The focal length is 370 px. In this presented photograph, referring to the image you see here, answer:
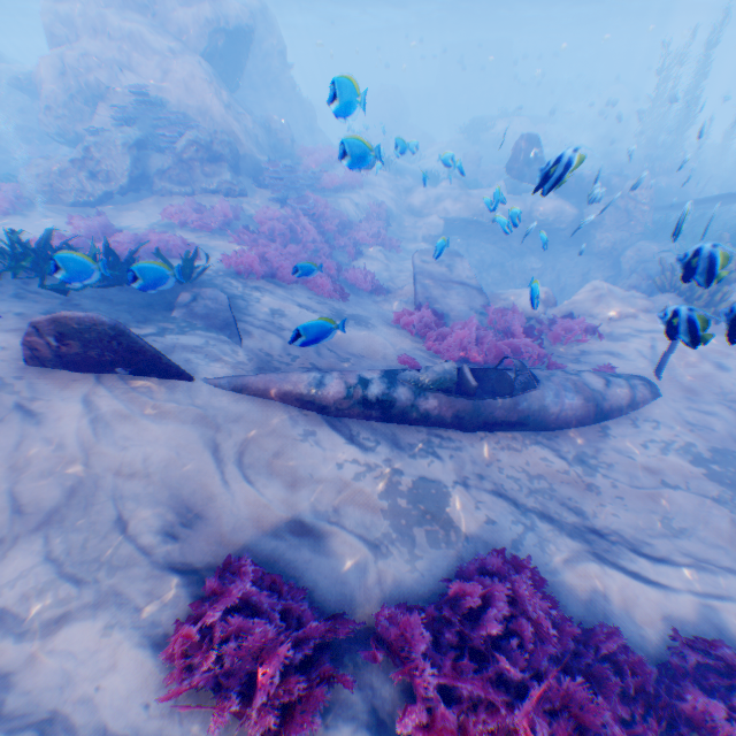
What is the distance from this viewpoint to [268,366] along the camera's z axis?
6191 mm

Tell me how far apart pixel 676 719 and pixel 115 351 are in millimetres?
7196

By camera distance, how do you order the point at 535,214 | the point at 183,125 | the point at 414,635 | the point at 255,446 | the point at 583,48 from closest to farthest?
the point at 414,635, the point at 255,446, the point at 183,125, the point at 535,214, the point at 583,48

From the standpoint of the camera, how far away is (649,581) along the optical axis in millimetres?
4676

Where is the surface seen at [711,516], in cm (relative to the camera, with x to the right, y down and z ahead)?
(499, 217, 535)

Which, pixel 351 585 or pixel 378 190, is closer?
pixel 351 585

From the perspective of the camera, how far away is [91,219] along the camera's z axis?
10523mm

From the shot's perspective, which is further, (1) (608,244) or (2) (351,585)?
(1) (608,244)

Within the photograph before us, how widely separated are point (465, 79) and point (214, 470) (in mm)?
63312

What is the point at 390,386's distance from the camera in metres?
5.91

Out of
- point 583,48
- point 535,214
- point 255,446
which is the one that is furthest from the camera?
point 583,48

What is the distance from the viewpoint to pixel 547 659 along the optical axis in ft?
11.5

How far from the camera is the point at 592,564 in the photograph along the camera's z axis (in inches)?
189

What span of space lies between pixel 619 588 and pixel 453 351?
4.84 m

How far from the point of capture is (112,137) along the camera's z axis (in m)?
13.1

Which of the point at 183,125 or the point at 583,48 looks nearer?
the point at 183,125

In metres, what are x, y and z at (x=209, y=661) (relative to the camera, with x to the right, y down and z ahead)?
(-1.28, 2.38, 2.98)

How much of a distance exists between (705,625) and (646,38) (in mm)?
92484

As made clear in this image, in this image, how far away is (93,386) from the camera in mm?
4777

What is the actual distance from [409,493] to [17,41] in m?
96.5

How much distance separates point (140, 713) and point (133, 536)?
144cm

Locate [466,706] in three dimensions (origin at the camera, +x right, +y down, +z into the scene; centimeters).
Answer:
(84, 290, 315)

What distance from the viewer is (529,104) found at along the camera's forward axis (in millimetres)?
48812
